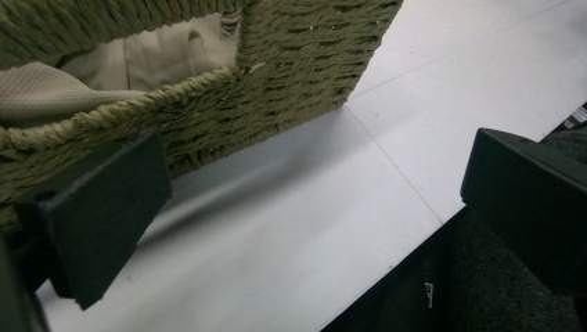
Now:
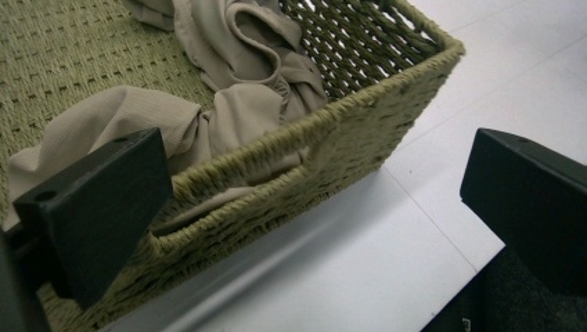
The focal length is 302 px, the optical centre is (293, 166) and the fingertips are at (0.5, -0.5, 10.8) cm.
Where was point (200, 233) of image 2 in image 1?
[78, 132]
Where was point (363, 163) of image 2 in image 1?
[321, 93]
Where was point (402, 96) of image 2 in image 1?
out of view
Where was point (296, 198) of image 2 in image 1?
[236, 124]
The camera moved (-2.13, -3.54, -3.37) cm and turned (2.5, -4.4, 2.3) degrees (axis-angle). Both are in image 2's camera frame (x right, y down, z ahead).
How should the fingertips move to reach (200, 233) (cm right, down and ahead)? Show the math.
Same point in image 1: (78, 132)
Lens distortion: small
Without the rotation = (78, 132) rotated by (-2.5, 4.4, -2.3) degrees = (111, 154)
Parallax in x = 111 - 200 = -89 px
Pixels from centre = 111 - 293 = -182 px
Depth = (focal length * move right - pixels from centre * move ahead) / parallax = (302 * (-2.13) - (-182) * (-3.37)) / (-89) = (-643.26 - 613.34) / (-89) = -1256.6 / (-89) = 14.1 cm
Right of the camera = (x - centre x) * depth / focal length = (200 - 293) * 14.1 / 302 = -4.3 cm
Down from the camera = (y - centre y) * depth / focal length = (233 - 166) * 14.1 / 302 = 3.1 cm
From the fingertips = (right, down, depth) - fingertips = (-4.3, 3.1, 14.1) - (0.5, -0.5, 10.8) = (-4.8, 3.6, 3.3) cm
Between the fingers? no
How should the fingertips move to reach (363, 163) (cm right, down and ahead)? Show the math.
Same point in image 1: (321, 93)
Lens distortion: small
Without the rotation = (321, 93) rotated by (-2.5, 4.4, -2.3) degrees = (342, 105)
Parallax in y = 105 - 163 = -58 px
Pixels from centre = 105 - 166 = -61 px
Depth = (focal length * move down - pixels from centre * move ahead) / parallax = (302 * (-3.54) - (-61) * (-3.37)) / (-58) = (-1069.08 - 205.57) / (-58) = -1274.65 / (-58) = 22.0 cm
Right of the camera = (x - centre x) * depth / focal length = (363 - 293) * 22.0 / 302 = 5.1 cm
Down from the camera = (y - centre y) * depth / focal length = (163 - 166) * 22.0 / 302 = -0.2 cm
From the fingertips = (right, down, depth) - fingertips = (5.1, -0.2, 22.0) - (0.5, -0.5, 10.8) = (4.6, 0.3, 11.2) cm
Between the fingers? no
